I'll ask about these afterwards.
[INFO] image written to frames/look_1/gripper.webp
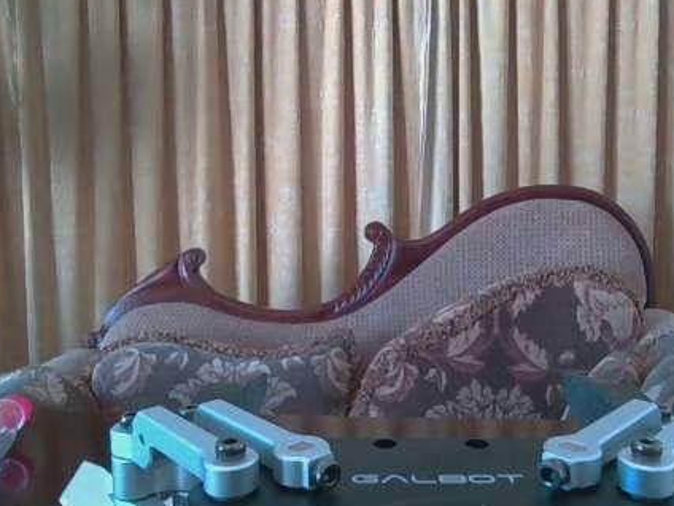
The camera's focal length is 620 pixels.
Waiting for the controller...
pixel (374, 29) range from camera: 2.3 m
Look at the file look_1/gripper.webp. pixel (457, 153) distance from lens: 2.3 m
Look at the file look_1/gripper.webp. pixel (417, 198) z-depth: 2.4 m
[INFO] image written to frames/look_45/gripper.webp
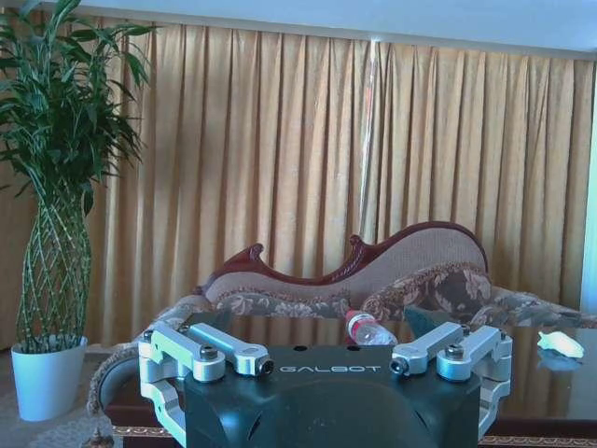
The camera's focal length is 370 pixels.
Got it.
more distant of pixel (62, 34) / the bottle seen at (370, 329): pixel (62, 34)
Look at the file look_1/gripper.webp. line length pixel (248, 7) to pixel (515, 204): 1.3 m
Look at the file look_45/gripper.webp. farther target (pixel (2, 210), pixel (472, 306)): pixel (2, 210)
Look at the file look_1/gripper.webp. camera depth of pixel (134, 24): 2.4 m
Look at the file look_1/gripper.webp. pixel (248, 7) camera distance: 2.4 m
